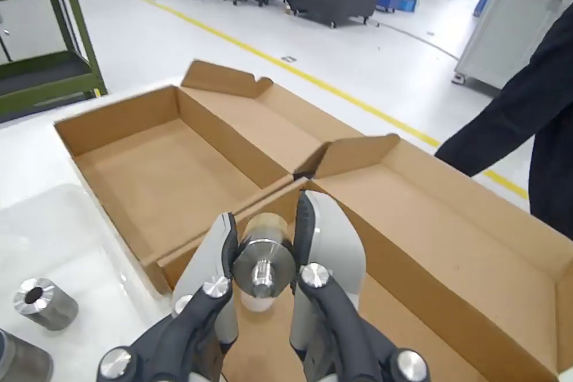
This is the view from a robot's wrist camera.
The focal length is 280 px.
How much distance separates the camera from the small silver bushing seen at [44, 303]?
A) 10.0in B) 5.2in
A) 10.0in
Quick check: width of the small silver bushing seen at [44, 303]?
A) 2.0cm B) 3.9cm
B) 3.9cm
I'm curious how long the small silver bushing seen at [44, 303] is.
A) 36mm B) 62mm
B) 62mm
